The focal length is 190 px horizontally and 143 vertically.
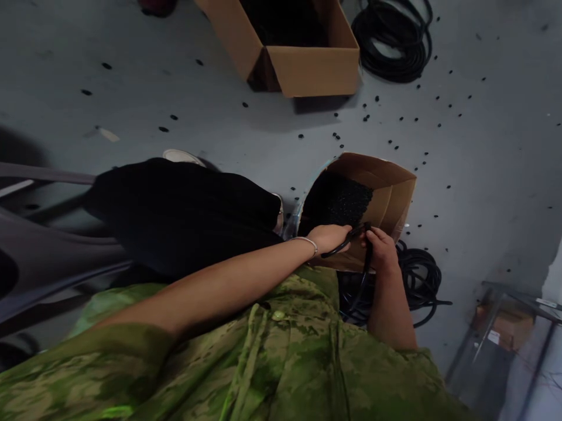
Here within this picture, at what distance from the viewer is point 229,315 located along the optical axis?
22.0 cm

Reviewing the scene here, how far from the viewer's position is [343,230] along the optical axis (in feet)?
1.214

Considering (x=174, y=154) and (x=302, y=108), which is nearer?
(x=174, y=154)

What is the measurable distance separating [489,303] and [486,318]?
0.159 meters

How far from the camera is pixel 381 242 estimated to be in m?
0.362

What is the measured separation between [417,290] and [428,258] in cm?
23.1

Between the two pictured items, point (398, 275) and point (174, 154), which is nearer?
point (398, 275)

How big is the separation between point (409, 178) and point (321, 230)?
1.232 feet

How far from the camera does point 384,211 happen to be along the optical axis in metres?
0.604

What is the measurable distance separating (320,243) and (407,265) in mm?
736

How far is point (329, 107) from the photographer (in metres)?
0.813

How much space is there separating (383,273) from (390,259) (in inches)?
1.53

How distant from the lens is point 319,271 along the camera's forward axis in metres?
0.342

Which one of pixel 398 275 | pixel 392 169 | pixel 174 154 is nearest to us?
pixel 398 275

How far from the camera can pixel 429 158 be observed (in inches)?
32.79

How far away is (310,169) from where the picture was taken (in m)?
0.820

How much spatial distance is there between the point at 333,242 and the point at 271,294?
142mm

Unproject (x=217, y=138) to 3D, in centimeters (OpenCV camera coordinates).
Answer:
(-21.8, -35.7, 82.5)

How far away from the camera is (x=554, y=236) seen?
923 mm

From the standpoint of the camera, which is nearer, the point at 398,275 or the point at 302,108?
the point at 398,275

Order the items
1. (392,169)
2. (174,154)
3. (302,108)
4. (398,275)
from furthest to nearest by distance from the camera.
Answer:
1. (302,108)
2. (174,154)
3. (392,169)
4. (398,275)

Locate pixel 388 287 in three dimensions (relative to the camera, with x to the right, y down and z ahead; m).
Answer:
(0.205, 0.204, 0.319)

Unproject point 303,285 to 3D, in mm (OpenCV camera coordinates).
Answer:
(35, 157, 300)
